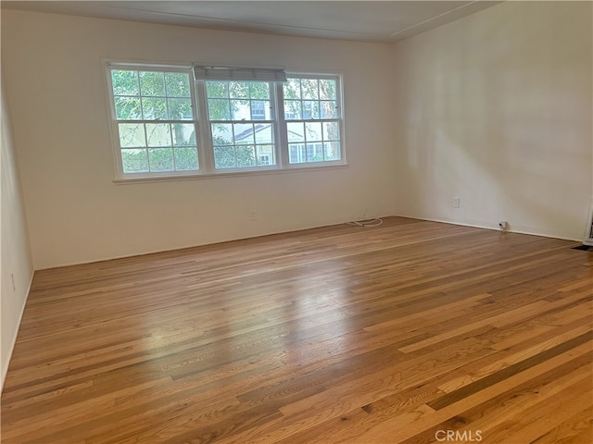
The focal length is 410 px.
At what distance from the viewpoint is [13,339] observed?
2.47 meters

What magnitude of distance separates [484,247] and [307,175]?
2.50 meters

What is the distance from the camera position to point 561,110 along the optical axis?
13.8ft

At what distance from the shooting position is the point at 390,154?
6.37 metres

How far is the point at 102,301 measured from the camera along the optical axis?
3213 mm

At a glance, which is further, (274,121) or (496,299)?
(274,121)

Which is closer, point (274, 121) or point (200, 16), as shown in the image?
point (200, 16)

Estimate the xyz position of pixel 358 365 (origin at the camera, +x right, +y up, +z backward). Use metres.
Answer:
(0.30, -0.70, -2.01)

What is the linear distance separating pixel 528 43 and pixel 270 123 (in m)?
3.07

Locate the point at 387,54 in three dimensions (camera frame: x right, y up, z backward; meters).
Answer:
(1.35, 2.50, -6.10)

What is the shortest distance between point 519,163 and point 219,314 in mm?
3832

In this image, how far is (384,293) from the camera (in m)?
3.02

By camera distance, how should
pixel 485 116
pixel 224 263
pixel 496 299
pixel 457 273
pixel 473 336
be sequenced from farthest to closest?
pixel 485 116
pixel 224 263
pixel 457 273
pixel 496 299
pixel 473 336

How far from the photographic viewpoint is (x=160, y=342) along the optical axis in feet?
7.85

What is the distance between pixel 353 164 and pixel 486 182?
183 cm

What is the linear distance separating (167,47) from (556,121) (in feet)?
14.1

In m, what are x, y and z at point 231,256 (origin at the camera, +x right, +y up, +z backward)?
(-0.70, -0.37, -4.43)

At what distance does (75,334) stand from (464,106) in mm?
4913

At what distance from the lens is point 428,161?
584 cm

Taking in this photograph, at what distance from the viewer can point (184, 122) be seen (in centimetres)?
488

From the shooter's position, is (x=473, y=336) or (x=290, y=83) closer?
(x=473, y=336)

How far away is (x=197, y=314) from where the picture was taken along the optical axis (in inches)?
110

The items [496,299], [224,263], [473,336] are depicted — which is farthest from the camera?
[224,263]
